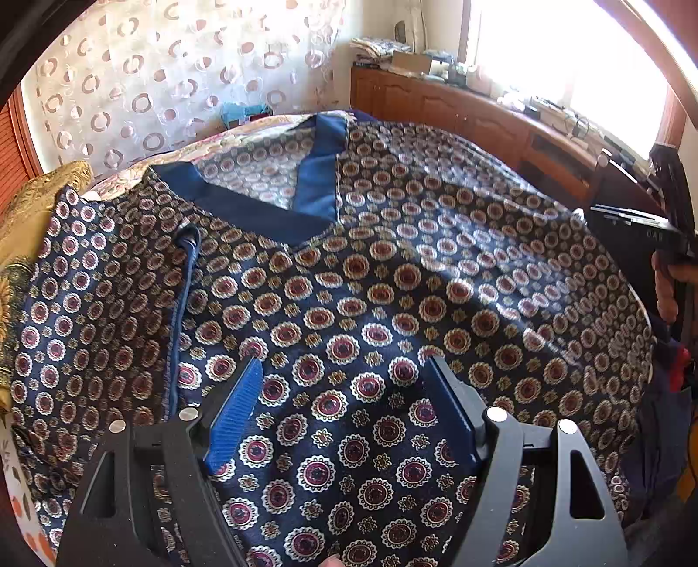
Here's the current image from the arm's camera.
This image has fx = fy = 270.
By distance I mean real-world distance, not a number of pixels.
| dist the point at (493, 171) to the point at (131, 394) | 14.9 inches. |
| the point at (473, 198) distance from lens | 8.2 inches. |
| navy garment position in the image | (393, 284) |
